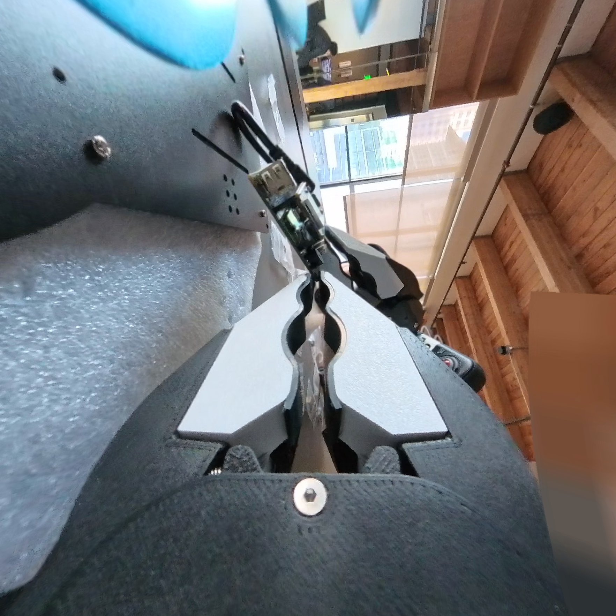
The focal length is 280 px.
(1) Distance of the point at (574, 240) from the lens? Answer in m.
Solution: The depth is 2.850 m.
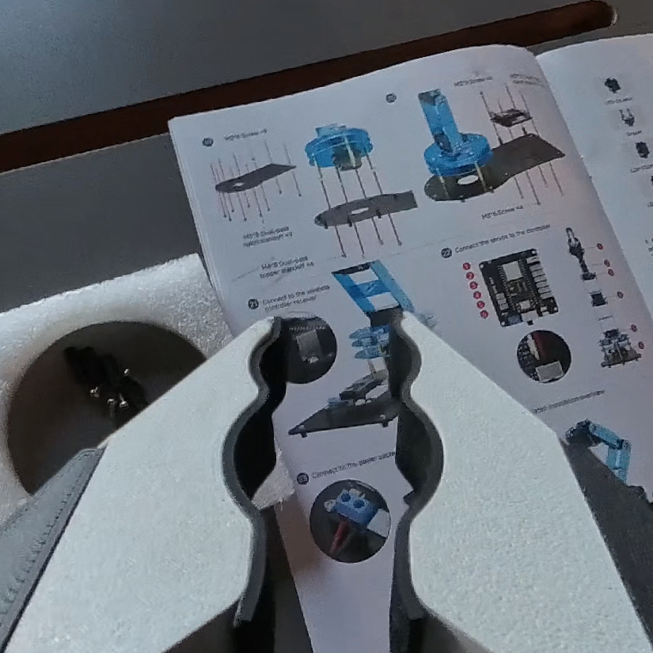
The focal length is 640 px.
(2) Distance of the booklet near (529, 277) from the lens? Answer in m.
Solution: The depth is 0.308 m.
